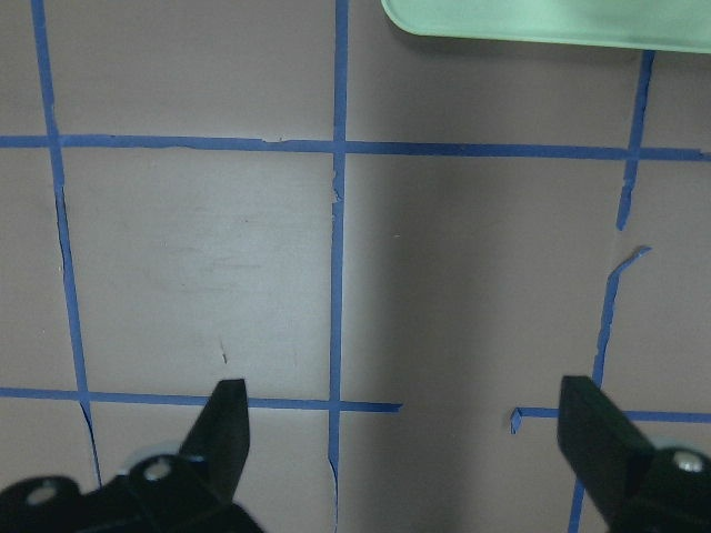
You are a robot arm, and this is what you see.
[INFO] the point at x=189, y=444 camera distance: 11.0 cm
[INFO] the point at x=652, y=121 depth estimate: 41.5 cm
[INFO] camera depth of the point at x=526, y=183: 43.1 cm
